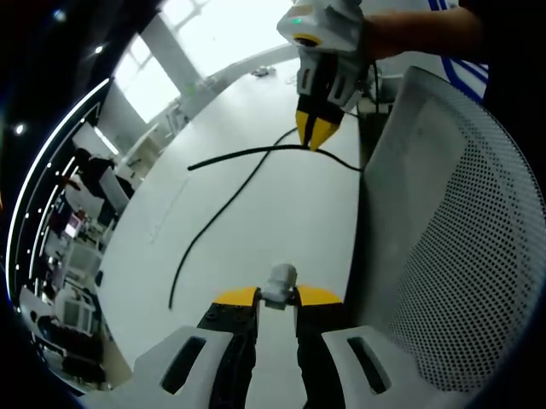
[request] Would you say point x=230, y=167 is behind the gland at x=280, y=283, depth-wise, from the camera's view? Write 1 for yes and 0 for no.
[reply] 1
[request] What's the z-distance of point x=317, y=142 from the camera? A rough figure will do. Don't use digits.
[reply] Eight inches.
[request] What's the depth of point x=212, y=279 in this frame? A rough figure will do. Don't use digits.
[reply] Thirteen inches.
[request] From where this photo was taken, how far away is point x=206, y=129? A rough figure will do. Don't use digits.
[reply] Thirty-three inches.
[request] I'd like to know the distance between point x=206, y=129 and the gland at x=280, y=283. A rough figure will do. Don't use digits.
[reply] Thirty-seven inches.
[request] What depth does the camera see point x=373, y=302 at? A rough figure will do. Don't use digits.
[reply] Eight inches.
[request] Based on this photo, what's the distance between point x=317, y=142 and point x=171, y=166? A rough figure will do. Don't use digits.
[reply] Thirty-two inches.
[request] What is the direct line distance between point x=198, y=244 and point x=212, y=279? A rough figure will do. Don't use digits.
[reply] Four inches.
